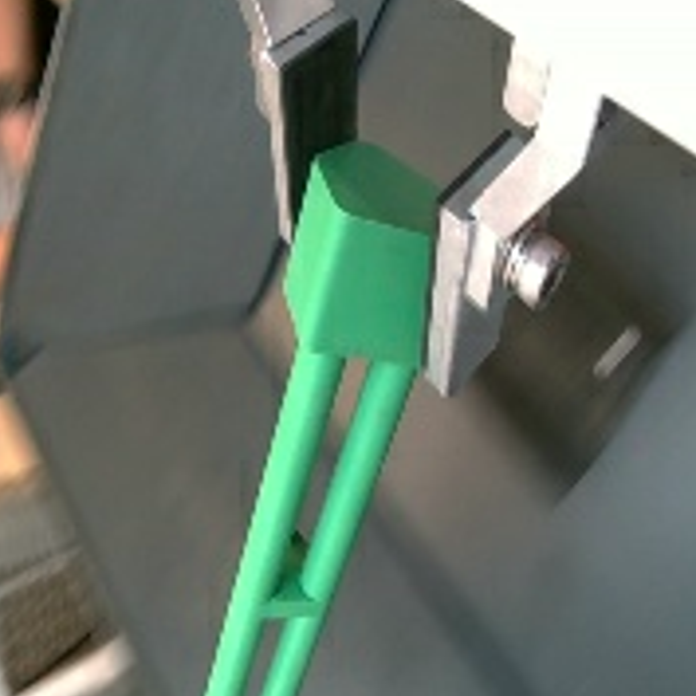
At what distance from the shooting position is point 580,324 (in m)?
0.404

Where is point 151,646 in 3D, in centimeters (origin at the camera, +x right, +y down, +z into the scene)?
(-15.3, 17.5, 46.9)

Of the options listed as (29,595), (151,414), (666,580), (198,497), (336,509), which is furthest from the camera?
(29,595)

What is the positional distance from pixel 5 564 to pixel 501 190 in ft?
3.623

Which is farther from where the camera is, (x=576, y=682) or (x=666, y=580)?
(x=576, y=682)

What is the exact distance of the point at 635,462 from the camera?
39.2 centimetres

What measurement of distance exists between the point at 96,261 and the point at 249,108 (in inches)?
7.01

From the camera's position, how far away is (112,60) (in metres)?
0.500

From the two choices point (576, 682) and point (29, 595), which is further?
point (29, 595)

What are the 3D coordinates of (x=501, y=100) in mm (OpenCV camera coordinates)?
(108, -131, 439)

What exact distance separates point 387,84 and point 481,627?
0.326 meters

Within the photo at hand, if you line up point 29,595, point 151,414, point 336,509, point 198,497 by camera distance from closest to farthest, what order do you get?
point 336,509, point 198,497, point 151,414, point 29,595

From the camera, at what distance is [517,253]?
0.103m

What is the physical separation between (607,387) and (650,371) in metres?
0.027

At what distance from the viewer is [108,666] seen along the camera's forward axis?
51.6cm

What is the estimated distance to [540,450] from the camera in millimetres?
398

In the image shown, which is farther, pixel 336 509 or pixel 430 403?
pixel 430 403

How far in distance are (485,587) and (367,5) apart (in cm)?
34.8

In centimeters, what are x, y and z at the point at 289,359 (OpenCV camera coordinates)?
(-5.3, 0.9, 56.1)

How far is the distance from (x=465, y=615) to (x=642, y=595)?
0.427 feet

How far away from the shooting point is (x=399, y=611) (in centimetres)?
46.5

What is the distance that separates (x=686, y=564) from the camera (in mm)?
376

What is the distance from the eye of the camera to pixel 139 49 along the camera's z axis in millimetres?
497
